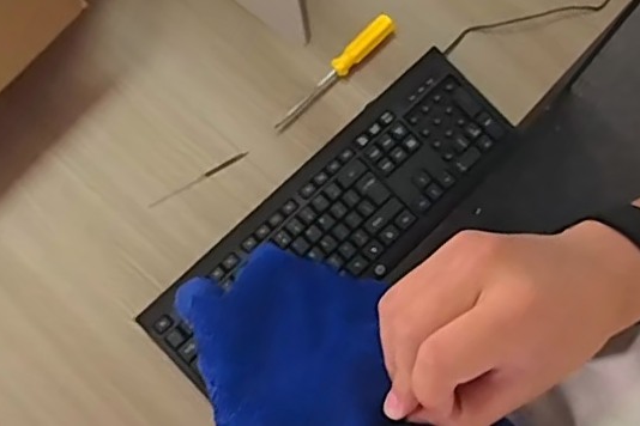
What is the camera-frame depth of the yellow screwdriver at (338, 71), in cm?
79.2
